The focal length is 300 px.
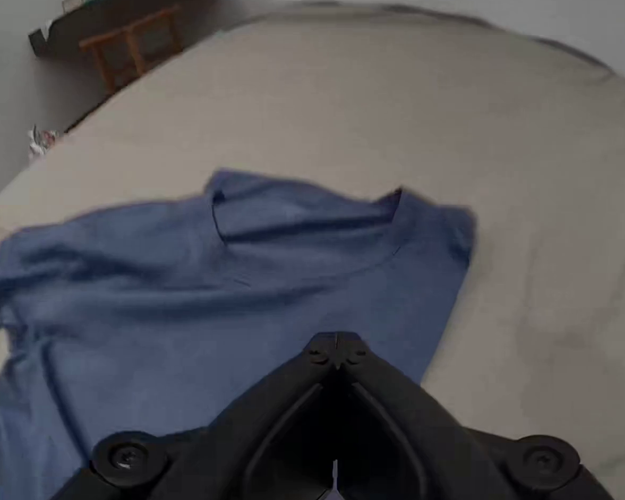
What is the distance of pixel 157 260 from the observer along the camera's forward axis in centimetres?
25.4

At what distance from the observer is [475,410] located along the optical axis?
169 millimetres

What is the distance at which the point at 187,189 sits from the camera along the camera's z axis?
12.74 inches

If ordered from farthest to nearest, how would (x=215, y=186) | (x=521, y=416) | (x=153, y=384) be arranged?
(x=215, y=186) → (x=153, y=384) → (x=521, y=416)

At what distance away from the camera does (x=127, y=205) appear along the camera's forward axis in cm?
30.3

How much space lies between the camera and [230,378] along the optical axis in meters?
0.199

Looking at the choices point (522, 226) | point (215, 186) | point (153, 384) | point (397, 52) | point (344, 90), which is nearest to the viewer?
point (153, 384)

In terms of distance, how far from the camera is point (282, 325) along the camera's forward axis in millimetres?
221

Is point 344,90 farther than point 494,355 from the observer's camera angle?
Yes

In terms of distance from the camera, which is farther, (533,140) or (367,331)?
(533,140)

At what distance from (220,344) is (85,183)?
335mm

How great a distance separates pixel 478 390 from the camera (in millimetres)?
177

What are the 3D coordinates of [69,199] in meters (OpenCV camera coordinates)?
(-0.346, -0.056, 0.336)

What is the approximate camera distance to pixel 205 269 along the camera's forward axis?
0.822 ft

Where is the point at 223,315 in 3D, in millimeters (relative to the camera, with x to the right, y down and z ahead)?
(-69, 52, 229)

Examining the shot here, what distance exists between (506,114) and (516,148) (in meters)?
0.098

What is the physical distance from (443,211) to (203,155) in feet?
0.965

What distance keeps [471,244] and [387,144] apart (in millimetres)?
171

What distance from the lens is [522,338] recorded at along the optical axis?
0.634 ft

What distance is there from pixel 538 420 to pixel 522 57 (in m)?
0.848

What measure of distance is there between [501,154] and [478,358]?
271 mm

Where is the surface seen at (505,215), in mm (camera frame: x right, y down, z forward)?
(197, -30, 266)

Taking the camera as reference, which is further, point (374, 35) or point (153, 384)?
point (374, 35)
